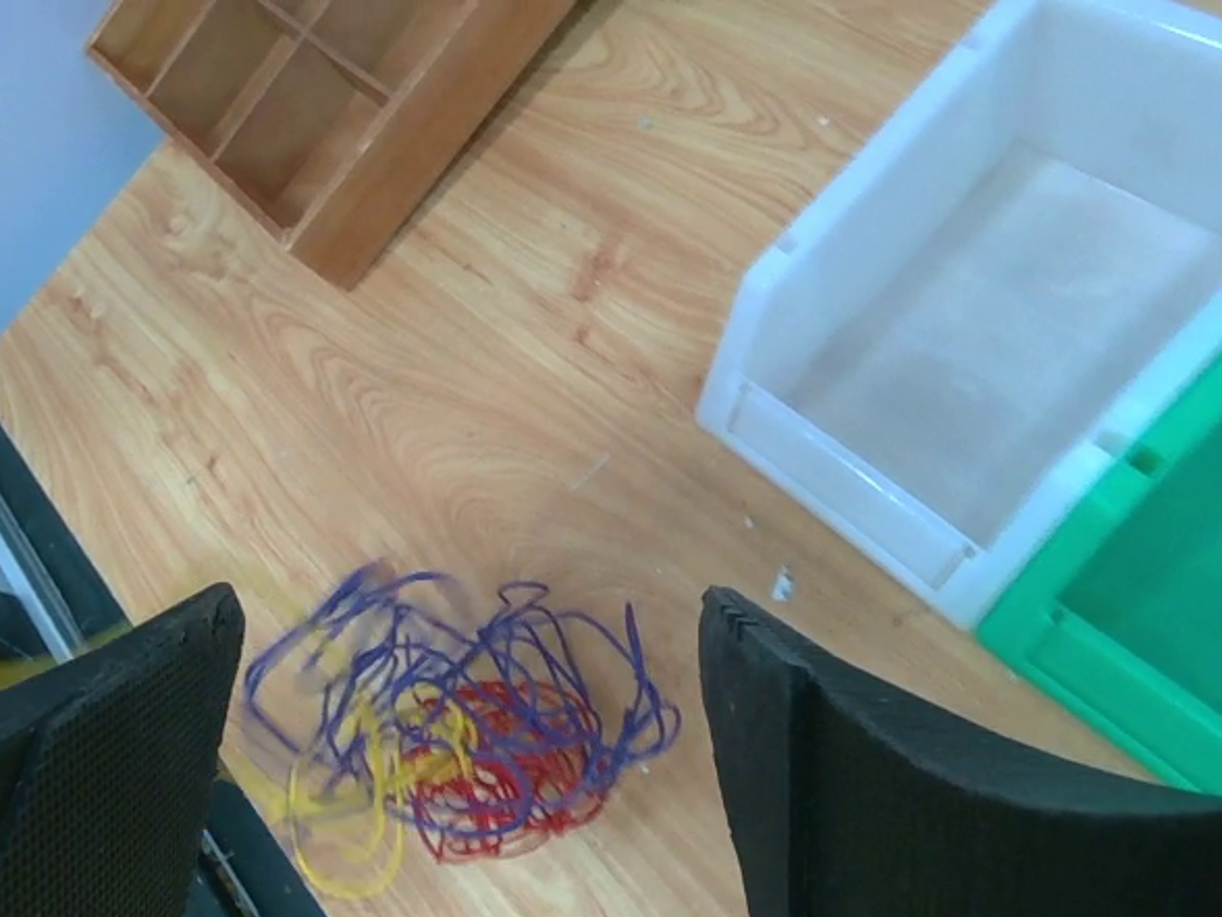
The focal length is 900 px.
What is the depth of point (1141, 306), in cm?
31.6
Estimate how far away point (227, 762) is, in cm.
41.4
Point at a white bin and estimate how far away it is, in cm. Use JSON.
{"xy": [1129, 154], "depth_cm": 31.3}
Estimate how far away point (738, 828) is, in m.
0.12
